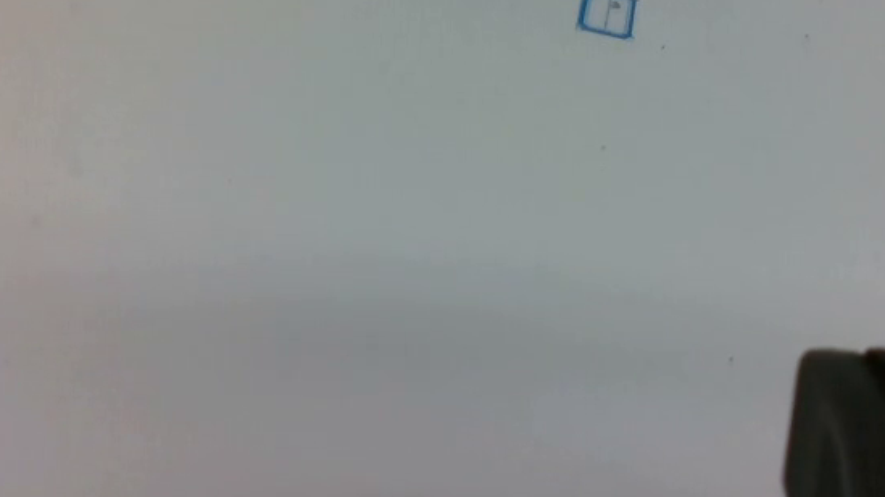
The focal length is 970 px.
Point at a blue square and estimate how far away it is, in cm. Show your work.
Position in the image: (605, 12)
Endpoints: (580, 7), (634, 18)
Size in pixels = sqrt((634 - 580)^2 + (18 - 7)^2) = 55 px
True size: about 2.0 cm
Depth = focal length * true size / size in pixels = 970 * 2.0 / 55 = 35.3 cm
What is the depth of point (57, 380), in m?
0.22
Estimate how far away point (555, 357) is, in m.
0.25
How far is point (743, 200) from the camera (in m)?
0.30
